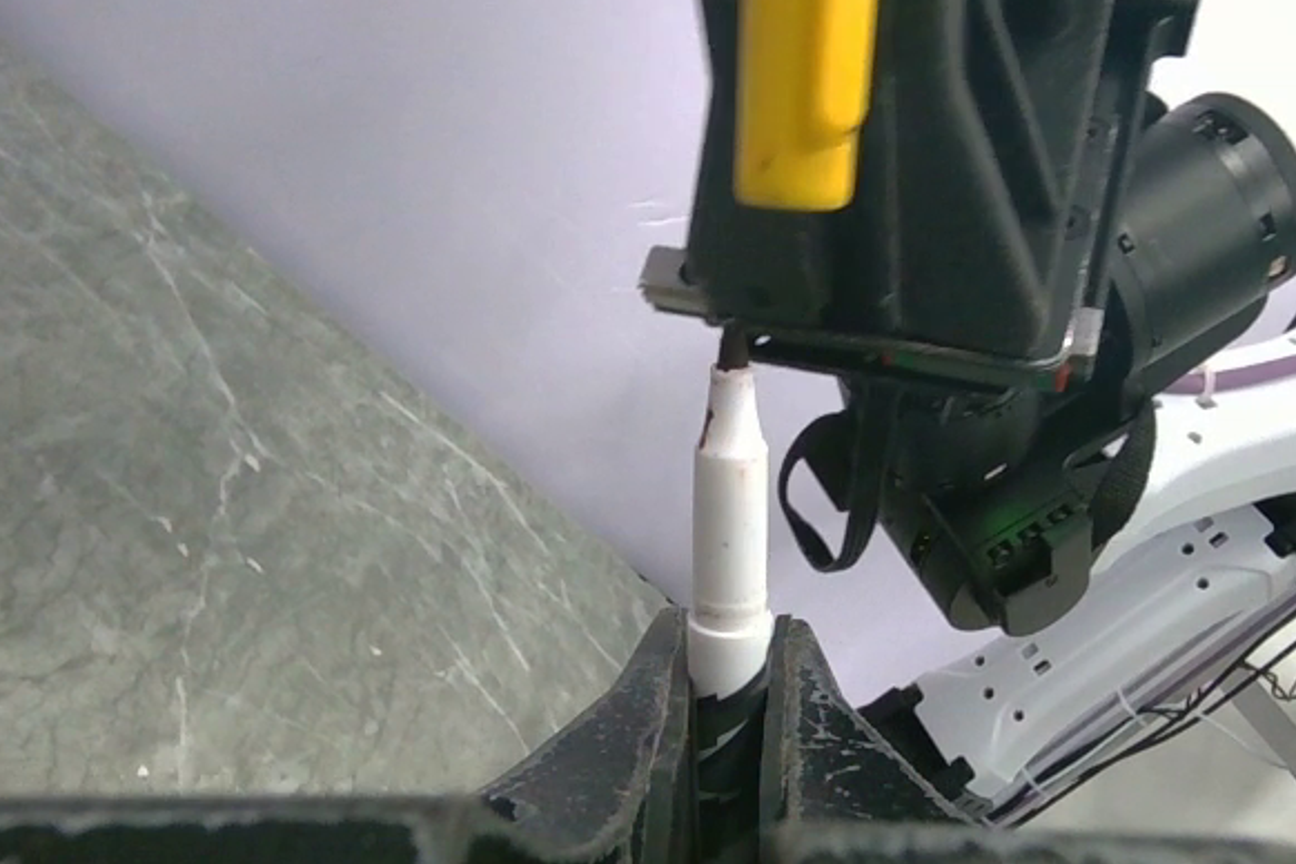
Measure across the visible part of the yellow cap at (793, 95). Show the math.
True span ≈ 1.1 cm
Endpoints: (740, 93), (867, 98)
Apparent span = √((867 - 740)² + (98 - 93)²) = 127 px
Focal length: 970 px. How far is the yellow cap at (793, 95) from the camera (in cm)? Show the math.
Depth = focal length · true span / apparent span = 970 · 1.1 / 127 = 8.4 cm
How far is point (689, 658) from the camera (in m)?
0.115
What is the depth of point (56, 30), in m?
0.647
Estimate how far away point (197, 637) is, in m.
0.389
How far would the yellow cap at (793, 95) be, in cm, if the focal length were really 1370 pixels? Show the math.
Depth = focal length · true span / apparent span = 1370 · 1.1 / 127 = 11.9 cm
